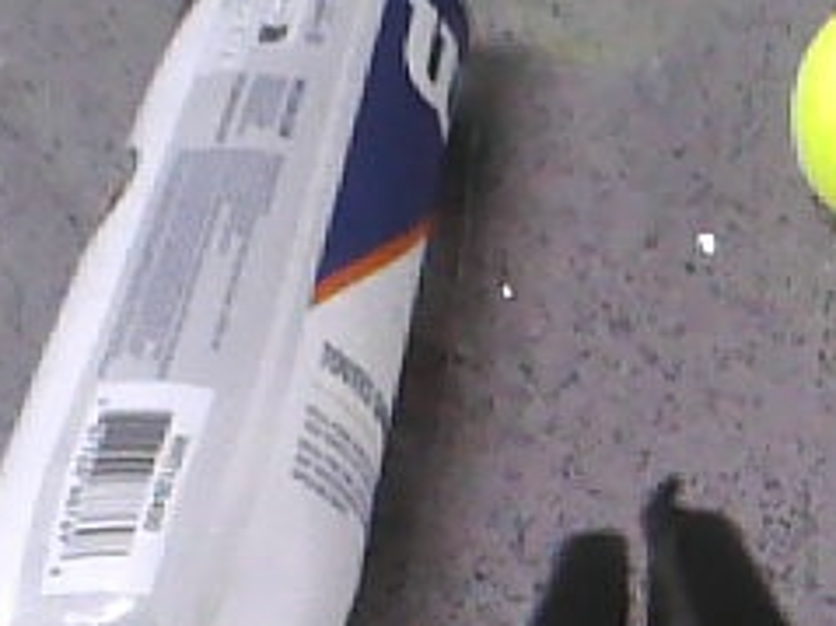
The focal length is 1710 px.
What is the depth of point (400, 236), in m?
0.39
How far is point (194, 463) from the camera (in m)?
0.32
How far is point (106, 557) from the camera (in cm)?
30.6
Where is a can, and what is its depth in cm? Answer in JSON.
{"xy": [166, 543], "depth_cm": 30.9}
